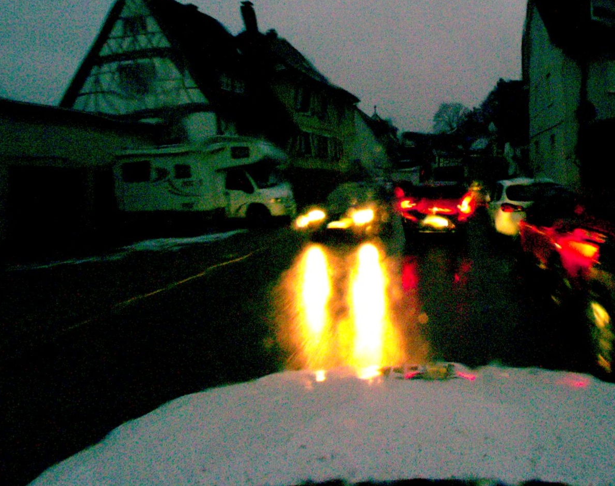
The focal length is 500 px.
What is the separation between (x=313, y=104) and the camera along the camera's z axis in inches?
1267

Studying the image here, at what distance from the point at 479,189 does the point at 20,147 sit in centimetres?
1612

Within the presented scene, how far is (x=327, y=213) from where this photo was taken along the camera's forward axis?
44.3ft

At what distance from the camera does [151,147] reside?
1768cm

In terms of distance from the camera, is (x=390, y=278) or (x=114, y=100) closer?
(x=390, y=278)

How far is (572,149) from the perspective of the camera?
17.8 metres

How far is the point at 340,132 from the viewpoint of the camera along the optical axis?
3646cm

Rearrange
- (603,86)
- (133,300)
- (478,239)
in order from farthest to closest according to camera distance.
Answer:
(603,86), (478,239), (133,300)

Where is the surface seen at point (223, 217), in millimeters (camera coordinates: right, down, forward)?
(-2622, -852, 17181)

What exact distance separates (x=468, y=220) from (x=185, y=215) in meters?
9.88

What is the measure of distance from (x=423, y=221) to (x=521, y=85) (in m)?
18.4

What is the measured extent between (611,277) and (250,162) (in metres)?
14.2

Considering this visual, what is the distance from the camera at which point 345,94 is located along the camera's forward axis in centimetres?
3587

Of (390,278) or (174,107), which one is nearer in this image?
(390,278)

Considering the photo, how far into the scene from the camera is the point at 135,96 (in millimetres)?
24484

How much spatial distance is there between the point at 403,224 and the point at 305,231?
4.14 metres

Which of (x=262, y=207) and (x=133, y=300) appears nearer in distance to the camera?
(x=133, y=300)

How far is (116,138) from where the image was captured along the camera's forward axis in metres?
19.1

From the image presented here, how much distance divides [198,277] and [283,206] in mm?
8359

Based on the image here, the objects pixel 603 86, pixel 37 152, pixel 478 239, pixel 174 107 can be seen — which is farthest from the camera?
pixel 174 107

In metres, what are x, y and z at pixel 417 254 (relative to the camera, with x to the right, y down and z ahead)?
(2.56, 0.29, 11.55)

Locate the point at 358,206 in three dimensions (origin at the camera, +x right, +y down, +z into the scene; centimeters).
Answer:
(136, -94, 1336)

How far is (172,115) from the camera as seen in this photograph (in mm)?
23695
